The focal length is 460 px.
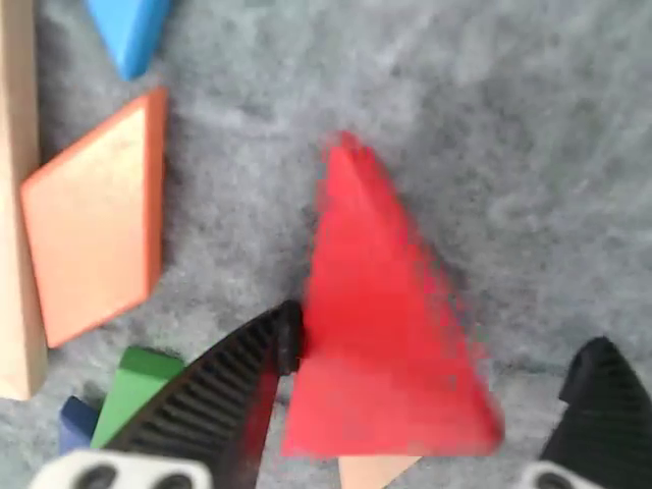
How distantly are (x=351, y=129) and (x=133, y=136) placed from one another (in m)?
0.041

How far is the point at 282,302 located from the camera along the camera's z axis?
0.114m

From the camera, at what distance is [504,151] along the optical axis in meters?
0.093

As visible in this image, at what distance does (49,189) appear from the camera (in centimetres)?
9.2

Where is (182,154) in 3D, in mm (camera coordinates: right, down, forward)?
(-32, -19, 96)

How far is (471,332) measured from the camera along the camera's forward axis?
0.384 feet

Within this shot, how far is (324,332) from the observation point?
0.362ft

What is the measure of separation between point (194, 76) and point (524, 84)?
0.062m

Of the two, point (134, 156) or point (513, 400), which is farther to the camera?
point (513, 400)

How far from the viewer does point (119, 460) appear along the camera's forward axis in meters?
0.072

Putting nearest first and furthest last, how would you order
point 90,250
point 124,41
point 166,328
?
1. point 124,41
2. point 90,250
3. point 166,328

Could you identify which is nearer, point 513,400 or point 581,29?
point 581,29

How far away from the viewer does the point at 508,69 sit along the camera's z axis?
0.085 metres

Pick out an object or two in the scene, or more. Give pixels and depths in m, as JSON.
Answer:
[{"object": "orange parallelogram", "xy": [97, 214], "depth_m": 0.095}, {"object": "red triangle", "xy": [382, 337], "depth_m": 0.106}, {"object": "blue triangle", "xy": [127, 31], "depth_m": 0.076}]

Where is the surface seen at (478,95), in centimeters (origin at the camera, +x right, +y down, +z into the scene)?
(2.7, -2.8, 8.7)

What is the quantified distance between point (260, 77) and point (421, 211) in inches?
1.69

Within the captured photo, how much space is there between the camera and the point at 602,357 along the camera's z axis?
0.333 feet
